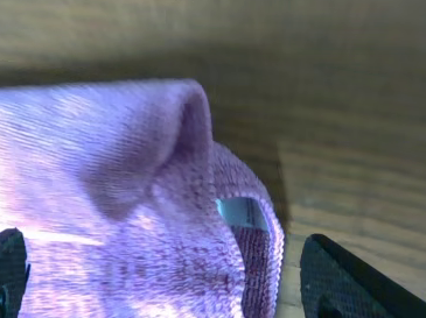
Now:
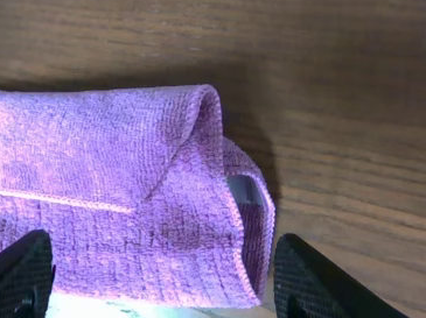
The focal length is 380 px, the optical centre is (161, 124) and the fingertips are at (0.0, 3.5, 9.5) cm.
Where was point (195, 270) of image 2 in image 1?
out of view
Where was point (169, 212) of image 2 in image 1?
[147, 243]
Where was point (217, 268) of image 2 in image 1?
out of view
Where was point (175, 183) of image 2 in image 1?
[152, 208]
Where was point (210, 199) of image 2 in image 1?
[199, 233]
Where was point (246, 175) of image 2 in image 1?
[248, 196]
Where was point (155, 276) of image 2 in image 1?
out of view
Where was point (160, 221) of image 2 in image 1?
[135, 254]
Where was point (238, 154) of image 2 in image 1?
[236, 167]
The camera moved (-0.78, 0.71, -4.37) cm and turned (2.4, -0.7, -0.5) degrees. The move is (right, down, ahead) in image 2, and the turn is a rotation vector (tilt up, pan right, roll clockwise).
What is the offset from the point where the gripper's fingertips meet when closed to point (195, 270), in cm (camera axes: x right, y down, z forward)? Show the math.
In image 1: out of view, so can't triangulate
Depth by eye ≈ 16.9 cm
Right of the camera = (x - centre x) * depth / focal length = (195 - 161) * 16.9 / 380 = 1.5 cm
Down from the camera = (y - centre y) * depth / focal length = (270 - 124) * 16.9 / 380 = 6.5 cm
From the fingertips = (right, down, depth) - fingertips = (1.5, 6.5, 16.9) - (0.0, 3.5, 9.5) = (1.5, 3.0, 7.4) cm
Between the fingers? no
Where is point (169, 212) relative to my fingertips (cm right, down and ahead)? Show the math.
In image 1: (147, 243)
Lens distortion: small
With the camera's turn undone = (147, 243) rotated by (-2.4, 0.7, 0.5) degrees = (150, 261)
Shift in y = 261 - 212 = 49 px
Pixels from centre = 261 - 124 = 137 px
Depth = (focal length * move down - pixels from centre * move ahead) / shift = (380 * 0.71 - 137 * (-4.37)) / 49 = (269.8 - (-598.69)) / 49 = 868.49 / 49 = 17.7 cm
Right of the camera = (x - centre x) * depth / focal length = (169 - 161) * 17.7 / 380 = 0.4 cm
Down from the camera = (y - centre y) * depth / focal length = (212 - 124) * 17.7 / 380 = 4.1 cm
From the fingertips = (right, down, depth) - fingertips = (0.4, 4.1, 17.7) - (0.0, 3.5, 9.5) = (0.4, 0.6, 8.2) cm
Between the fingers? no
